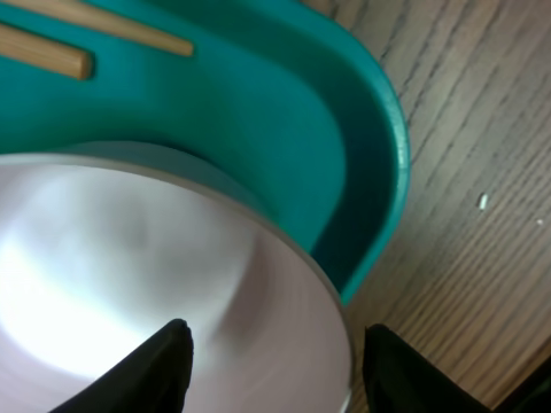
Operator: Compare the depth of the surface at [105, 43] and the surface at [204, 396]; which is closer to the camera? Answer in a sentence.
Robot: The nearer one is the surface at [105, 43].
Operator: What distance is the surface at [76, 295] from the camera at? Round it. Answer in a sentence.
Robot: I'd estimate 5 inches.
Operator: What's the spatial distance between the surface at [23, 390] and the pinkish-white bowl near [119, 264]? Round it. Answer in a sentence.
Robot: I get 2 inches.
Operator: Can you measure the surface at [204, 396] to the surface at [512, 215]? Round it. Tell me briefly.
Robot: Best guess: 5 inches.
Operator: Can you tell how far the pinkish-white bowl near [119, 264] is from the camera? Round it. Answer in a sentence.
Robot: It's 5 inches away.
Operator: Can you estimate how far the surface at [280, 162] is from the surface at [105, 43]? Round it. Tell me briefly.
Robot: Around 2 inches.
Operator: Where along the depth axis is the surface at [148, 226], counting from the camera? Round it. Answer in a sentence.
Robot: It's about 4 inches away.
